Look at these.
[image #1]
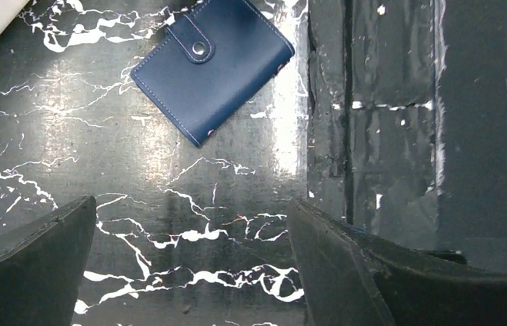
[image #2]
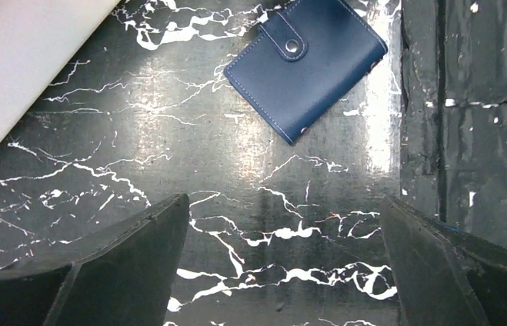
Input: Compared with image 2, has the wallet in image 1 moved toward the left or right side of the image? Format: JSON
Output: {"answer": "left"}
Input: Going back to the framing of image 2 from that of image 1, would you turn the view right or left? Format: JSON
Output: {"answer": "left"}
